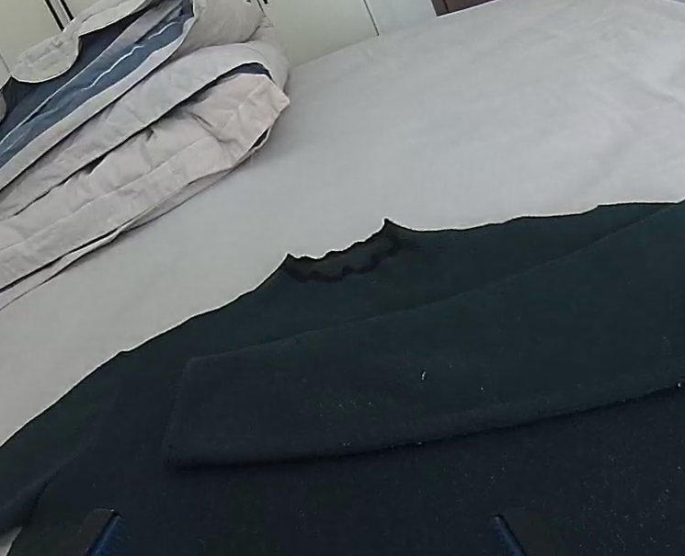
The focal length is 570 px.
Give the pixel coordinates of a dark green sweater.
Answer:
(416, 513)

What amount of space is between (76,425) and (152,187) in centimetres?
58.1

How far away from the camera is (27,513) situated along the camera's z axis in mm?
360

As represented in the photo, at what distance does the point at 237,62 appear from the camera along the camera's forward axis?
94.6 cm

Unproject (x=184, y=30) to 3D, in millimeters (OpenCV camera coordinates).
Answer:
(-281, -470, 965)

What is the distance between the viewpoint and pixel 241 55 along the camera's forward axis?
94.6 cm

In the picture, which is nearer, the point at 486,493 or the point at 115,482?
the point at 486,493

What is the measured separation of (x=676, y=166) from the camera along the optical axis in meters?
0.487

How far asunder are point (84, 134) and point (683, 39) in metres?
1.086

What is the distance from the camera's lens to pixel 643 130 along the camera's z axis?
569 millimetres

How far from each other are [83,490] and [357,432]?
210 mm

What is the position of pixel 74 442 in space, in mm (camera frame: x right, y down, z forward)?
(-226, 132, 428)

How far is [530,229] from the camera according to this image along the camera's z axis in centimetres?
46.9

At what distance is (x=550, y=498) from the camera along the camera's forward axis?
24.3cm

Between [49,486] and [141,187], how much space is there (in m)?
0.666

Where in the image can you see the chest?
[338,543]

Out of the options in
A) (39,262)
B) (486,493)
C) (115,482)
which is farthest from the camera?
(39,262)

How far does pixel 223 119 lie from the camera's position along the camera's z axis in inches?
36.31

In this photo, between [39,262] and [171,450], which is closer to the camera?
[171,450]
